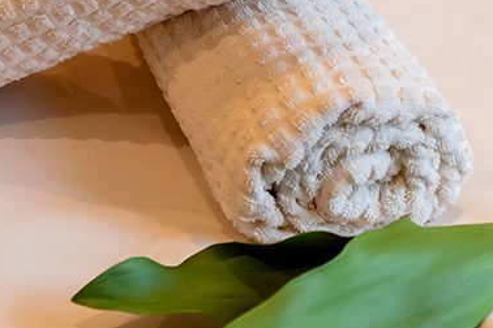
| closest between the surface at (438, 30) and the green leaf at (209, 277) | the green leaf at (209, 277) |
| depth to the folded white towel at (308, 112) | 49.2 centimeters |
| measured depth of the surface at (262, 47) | 51.4 centimeters |
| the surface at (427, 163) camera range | 52.4 centimeters |
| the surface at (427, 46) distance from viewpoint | 62.3 centimeters |
